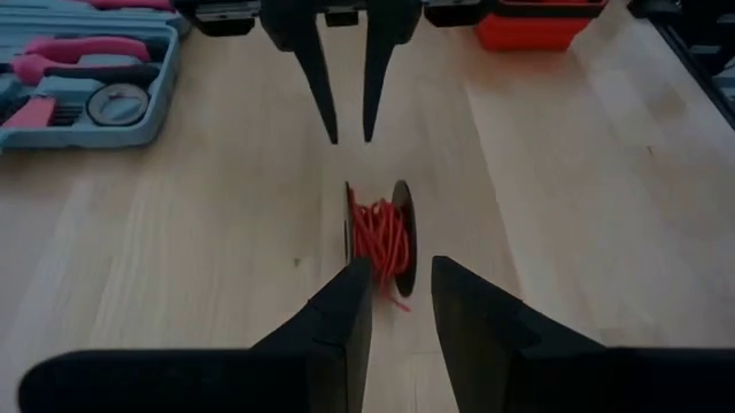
the small black spool near (404,277) separation from fingertips	5 inches
